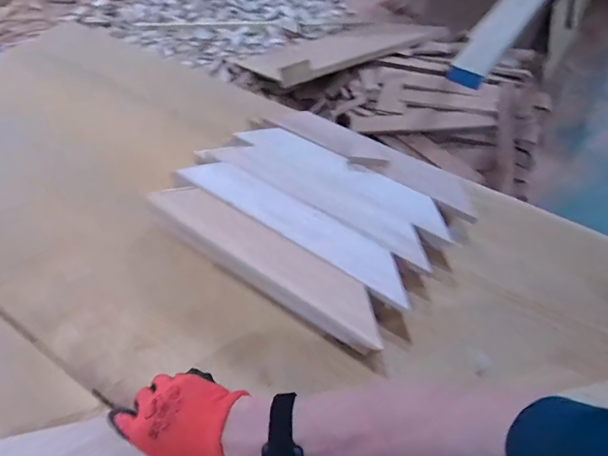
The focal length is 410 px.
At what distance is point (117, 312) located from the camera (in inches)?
23.54

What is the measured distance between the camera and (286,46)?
2395 mm

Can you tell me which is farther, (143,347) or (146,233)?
(146,233)

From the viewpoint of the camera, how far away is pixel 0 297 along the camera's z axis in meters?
0.597

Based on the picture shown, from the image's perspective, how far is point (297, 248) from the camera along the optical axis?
0.546 metres

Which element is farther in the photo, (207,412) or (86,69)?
(86,69)

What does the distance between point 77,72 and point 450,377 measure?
960mm

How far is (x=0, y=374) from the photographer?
53.5 cm

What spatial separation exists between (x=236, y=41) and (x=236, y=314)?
2085 mm

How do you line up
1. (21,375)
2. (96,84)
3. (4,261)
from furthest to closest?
(96,84), (4,261), (21,375)

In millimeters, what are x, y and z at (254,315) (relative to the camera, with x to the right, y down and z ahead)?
(-70, 124, 581)

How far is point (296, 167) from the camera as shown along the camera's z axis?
648mm

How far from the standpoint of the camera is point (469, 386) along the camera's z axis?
52.3cm

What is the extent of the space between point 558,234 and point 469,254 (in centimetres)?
15.7

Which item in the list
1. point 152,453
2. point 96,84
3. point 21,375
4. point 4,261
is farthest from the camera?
point 96,84

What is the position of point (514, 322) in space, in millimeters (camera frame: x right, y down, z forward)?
(300, 135, 588)

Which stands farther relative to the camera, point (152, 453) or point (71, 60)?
point (71, 60)

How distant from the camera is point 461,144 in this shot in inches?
72.17

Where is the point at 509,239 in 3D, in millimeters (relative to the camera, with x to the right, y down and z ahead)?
(326, 18, 654)

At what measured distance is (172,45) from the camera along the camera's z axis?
2.484 metres

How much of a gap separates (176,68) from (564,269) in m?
0.826

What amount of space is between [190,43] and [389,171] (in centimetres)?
224.2

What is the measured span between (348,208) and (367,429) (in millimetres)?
320
